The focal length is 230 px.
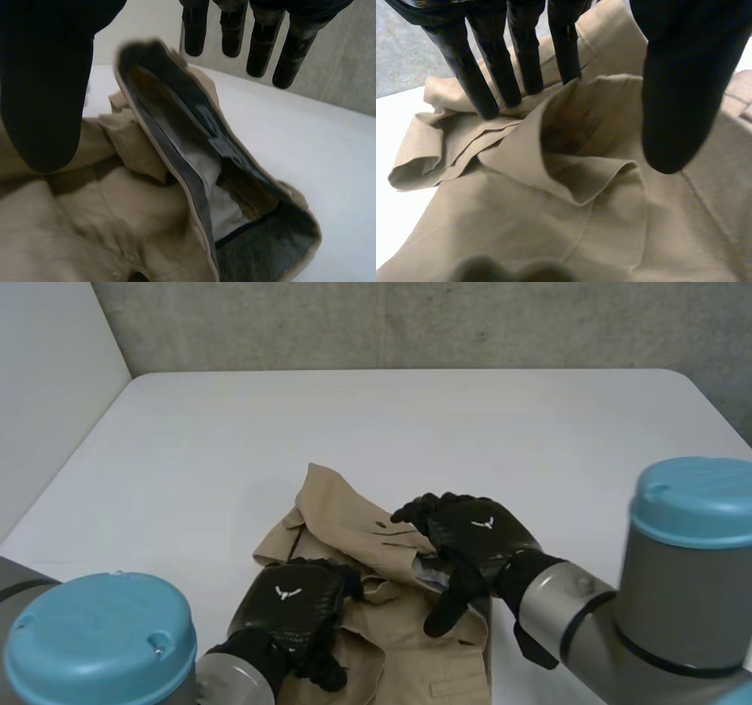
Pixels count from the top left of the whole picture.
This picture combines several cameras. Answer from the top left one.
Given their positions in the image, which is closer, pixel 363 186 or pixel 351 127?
pixel 363 186

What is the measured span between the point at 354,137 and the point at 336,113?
0.146 metres

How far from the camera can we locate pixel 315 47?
0.616m

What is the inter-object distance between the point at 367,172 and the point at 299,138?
4.34 inches

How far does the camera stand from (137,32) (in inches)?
30.87

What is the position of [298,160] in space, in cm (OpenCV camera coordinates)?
(17.5, 3.4, 35.8)

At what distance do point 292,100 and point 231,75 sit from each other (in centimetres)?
26.2

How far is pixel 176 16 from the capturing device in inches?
34.00

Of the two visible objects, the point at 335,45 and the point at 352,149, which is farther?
the point at 335,45

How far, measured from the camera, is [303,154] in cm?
37.2

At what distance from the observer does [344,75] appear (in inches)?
23.09

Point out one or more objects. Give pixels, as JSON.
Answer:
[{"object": "dark-lined waistband", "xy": [202, 202]}]

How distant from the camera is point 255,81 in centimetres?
75.3

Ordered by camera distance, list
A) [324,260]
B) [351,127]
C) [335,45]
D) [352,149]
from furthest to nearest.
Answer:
[335,45], [351,127], [352,149], [324,260]

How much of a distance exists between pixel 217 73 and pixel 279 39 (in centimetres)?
22.8

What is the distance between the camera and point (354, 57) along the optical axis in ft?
1.849

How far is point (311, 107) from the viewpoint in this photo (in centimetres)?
58.1

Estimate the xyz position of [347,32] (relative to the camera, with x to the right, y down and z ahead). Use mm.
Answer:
(395, -260, 560)
